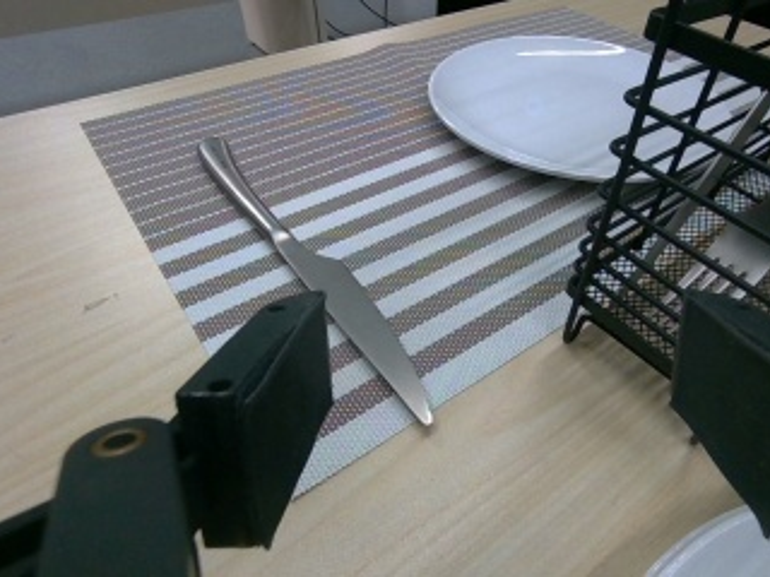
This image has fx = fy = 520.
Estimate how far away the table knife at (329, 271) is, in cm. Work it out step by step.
True span ≈ 1.8 cm
Edges: (311, 288), (340, 263)
Apparent span = √((340 - 311)² + (288 - 263)²) = 38 px
Depth = focal length · true span / apparent span = 520 · 1.8 / 38 = 24.6 cm
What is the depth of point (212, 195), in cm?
28.4
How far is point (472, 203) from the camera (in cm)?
29.2
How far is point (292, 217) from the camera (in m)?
0.274
